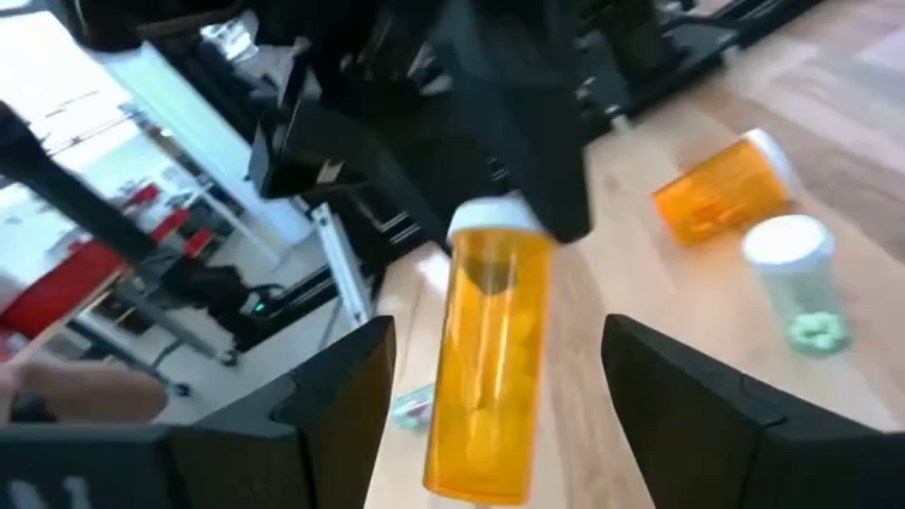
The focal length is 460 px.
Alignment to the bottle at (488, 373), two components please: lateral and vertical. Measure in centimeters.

left: 0.4 cm, down: 0.0 cm

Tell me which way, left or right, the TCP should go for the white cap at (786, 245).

right

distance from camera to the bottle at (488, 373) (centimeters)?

9.4 cm

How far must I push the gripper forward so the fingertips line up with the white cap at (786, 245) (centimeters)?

6.7 cm

